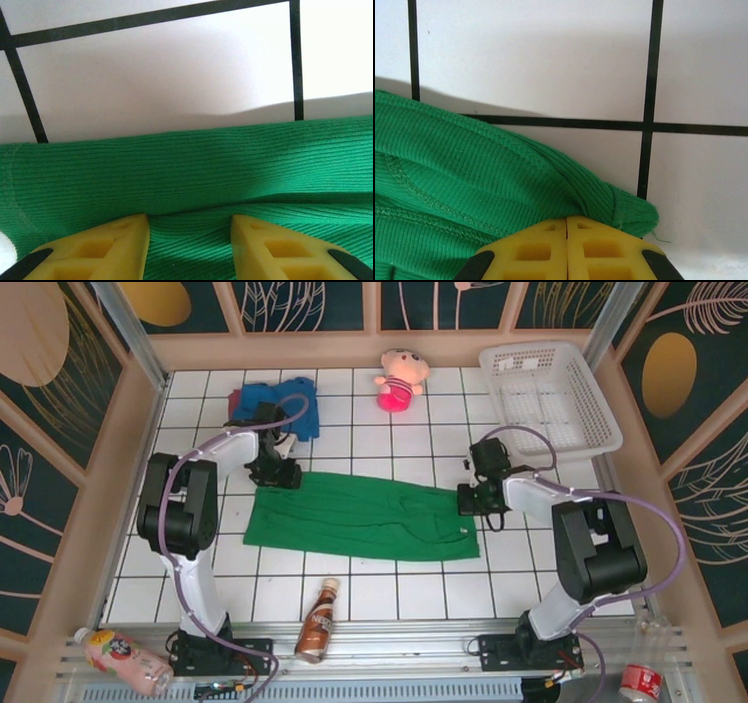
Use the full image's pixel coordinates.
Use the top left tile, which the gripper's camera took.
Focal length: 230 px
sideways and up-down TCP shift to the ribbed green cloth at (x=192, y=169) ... 0.1cm right, 2.5cm up
